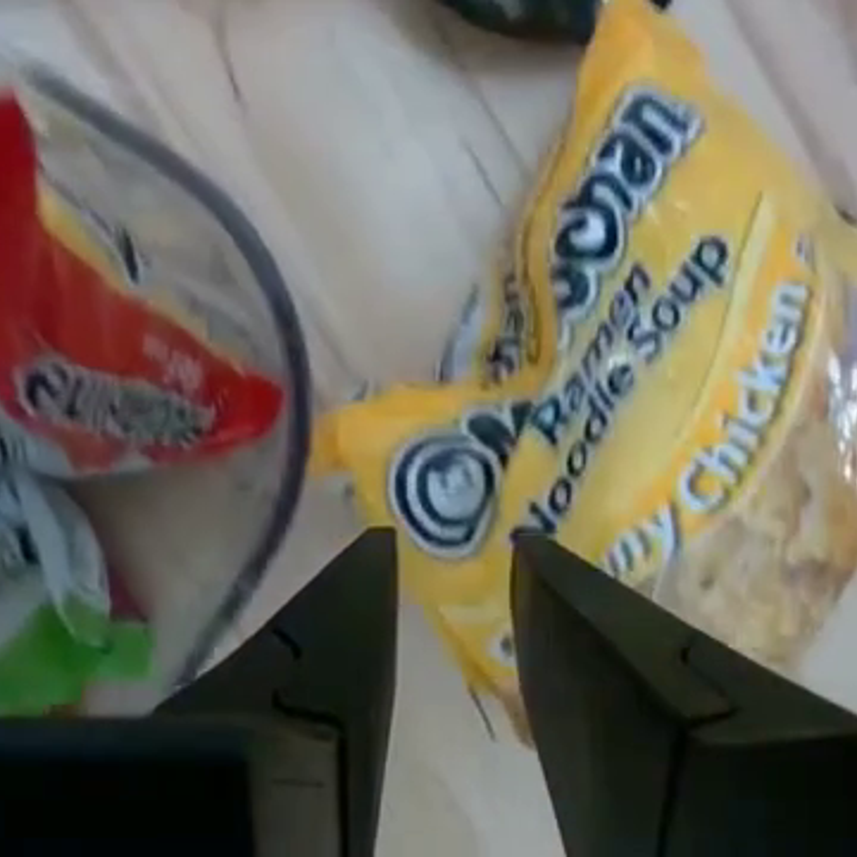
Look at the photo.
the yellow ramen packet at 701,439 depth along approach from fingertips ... 3.4cm
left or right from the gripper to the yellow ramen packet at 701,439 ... right
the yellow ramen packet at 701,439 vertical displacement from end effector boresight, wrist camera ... up: 0.6cm
